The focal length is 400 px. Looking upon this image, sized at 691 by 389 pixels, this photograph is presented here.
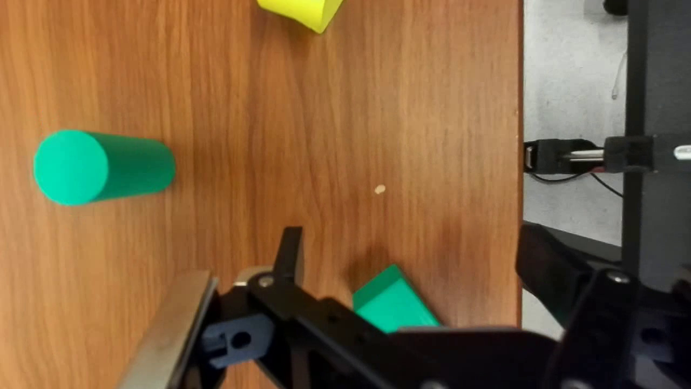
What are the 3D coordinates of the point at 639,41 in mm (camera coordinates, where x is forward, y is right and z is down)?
(228, 169, -89)

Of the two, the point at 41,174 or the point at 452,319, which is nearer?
the point at 41,174

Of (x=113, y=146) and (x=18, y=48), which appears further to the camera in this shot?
(x=18, y=48)

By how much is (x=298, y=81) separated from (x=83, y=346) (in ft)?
0.65

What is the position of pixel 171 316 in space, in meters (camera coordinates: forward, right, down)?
(0.098, -0.043, 0.030)

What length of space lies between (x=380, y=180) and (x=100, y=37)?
6.94 inches

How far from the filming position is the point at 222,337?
0.11 meters

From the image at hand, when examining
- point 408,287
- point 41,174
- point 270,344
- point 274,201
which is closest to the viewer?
point 270,344

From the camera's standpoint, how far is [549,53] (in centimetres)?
113.7

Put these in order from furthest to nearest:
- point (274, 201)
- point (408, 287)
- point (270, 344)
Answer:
point (274, 201)
point (408, 287)
point (270, 344)

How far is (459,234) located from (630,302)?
11.9 cm

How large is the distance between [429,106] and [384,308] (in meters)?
0.11

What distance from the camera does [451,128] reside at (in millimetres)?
217

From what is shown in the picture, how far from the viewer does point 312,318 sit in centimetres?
9.0

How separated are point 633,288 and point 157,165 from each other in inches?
7.84

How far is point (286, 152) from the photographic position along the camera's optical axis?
221mm

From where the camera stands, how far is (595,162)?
9.48 inches

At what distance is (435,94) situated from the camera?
21.7cm

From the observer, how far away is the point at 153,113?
222 mm

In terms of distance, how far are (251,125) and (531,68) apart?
1150 millimetres

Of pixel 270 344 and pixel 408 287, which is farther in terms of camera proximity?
pixel 408 287

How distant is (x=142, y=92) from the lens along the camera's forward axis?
22.2 cm

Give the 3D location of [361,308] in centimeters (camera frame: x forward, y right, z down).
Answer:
(20.3, 0.8, 5.8)
